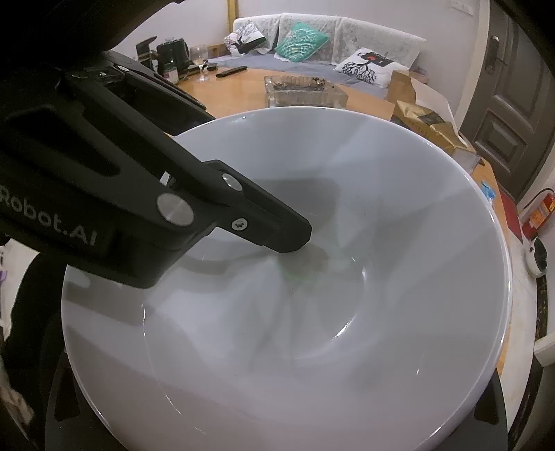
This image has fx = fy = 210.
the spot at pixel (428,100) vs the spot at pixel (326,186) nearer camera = the spot at pixel (326,186)
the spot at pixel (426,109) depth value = 252 millimeters
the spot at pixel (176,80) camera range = 539 millimeters
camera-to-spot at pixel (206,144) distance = 85 millimeters
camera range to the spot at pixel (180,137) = 78 millimeters
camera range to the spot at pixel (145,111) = 80 millimeters
